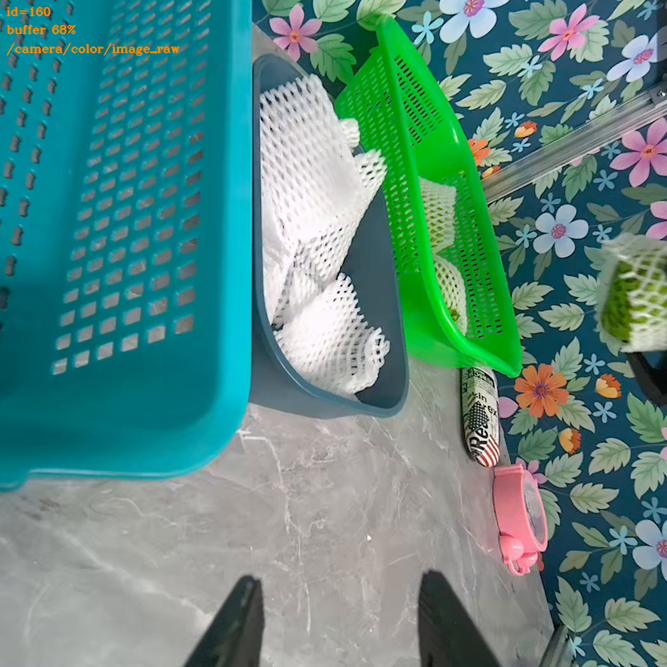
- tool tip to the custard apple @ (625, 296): 35 cm
